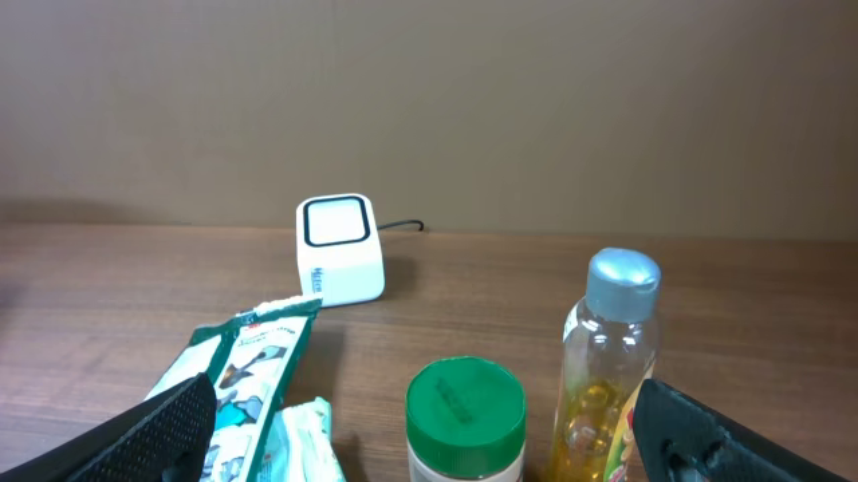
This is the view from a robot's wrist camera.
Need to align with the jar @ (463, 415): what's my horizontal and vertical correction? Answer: Right: 19 millimetres, down: 102 millimetres
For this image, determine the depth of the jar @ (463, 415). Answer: ~221 millimetres
